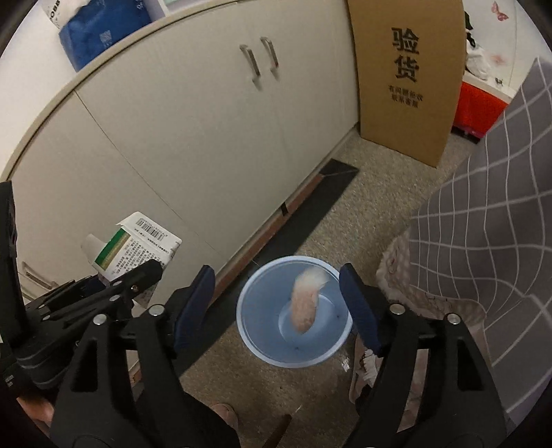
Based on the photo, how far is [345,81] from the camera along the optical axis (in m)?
0.731

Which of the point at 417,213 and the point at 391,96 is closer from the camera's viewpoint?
the point at 417,213

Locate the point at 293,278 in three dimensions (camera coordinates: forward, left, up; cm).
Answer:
(54.6, -4.3, -17.9)

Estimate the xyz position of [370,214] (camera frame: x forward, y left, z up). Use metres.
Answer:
(0.760, -0.356, -0.011)

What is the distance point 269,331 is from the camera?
1.771 feet

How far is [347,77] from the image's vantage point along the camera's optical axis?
28.62 inches

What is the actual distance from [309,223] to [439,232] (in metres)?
0.601

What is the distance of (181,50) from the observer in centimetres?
29.2

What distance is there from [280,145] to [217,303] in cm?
60.0

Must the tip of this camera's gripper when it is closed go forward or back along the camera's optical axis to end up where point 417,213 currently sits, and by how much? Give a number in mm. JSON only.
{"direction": "forward", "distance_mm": 155}

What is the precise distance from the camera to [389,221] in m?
0.723

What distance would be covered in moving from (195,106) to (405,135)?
0.876 metres

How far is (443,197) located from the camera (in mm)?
208

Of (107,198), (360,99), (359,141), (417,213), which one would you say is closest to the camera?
(417,213)

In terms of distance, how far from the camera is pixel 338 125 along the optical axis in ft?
2.776

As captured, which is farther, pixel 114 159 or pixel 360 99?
pixel 360 99

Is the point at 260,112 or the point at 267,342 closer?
the point at 267,342

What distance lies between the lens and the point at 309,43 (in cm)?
50.0

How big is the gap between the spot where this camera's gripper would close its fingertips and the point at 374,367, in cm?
23.0

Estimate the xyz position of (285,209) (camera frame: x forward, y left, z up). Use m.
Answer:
(0.835, -0.031, 0.008)

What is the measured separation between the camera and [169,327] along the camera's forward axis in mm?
66

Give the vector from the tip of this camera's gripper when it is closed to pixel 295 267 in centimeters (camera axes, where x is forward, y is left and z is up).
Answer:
(36.4, -4.2, -9.6)

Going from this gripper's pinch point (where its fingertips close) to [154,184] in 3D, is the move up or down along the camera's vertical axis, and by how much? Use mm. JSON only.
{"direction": "up", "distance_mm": 94}

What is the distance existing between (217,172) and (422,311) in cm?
57.1

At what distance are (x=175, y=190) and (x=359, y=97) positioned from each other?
0.924 meters

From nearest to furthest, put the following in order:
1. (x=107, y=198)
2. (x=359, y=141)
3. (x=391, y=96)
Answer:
1. (x=107, y=198)
2. (x=391, y=96)
3. (x=359, y=141)

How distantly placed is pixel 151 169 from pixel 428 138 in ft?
3.309
